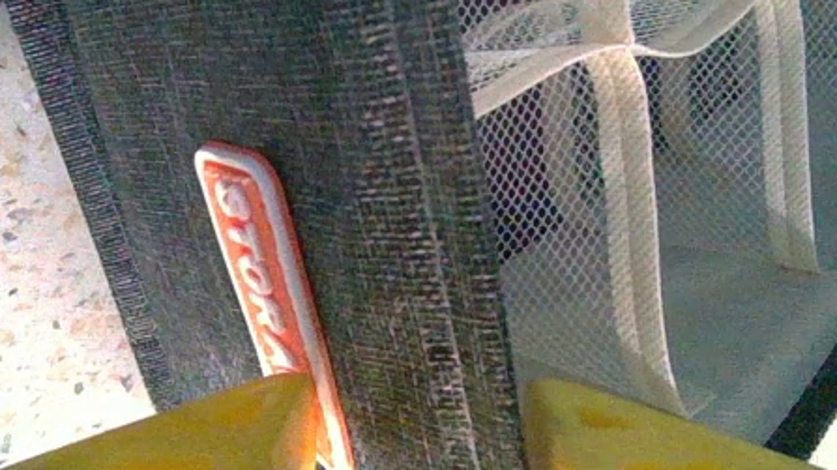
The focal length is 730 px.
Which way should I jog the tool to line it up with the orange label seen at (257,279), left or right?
Going by the photo, left.

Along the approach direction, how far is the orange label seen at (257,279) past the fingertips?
1.0 cm forward.

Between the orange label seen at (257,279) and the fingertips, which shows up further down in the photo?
In the photo, the fingertips appear further down.

